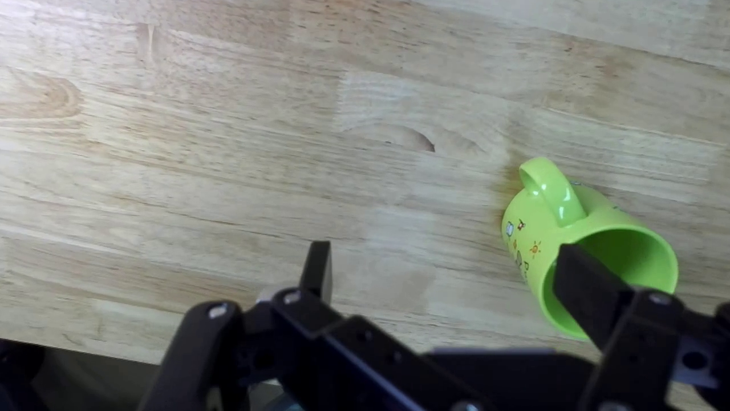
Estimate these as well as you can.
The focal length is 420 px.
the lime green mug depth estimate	269 millimeters
